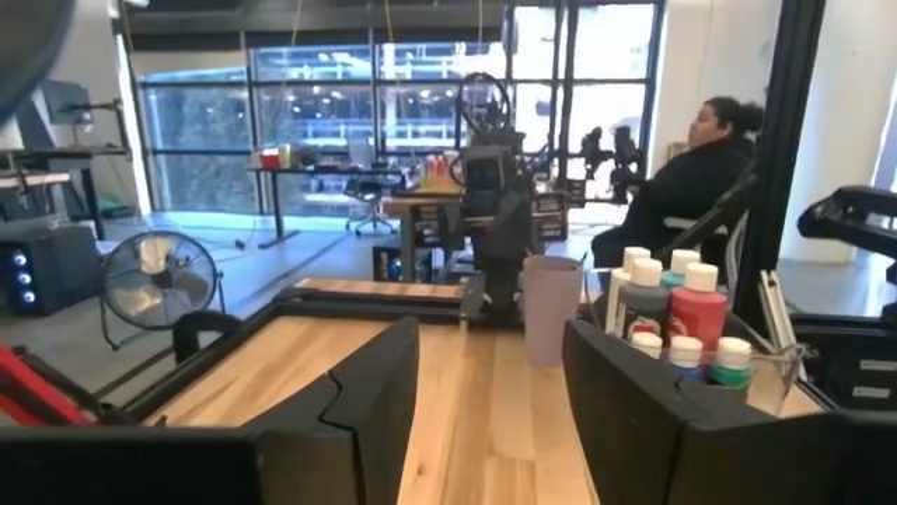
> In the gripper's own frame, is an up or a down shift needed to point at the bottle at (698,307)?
down
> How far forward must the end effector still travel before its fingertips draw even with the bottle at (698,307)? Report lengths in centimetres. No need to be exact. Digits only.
29
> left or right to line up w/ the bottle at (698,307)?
right
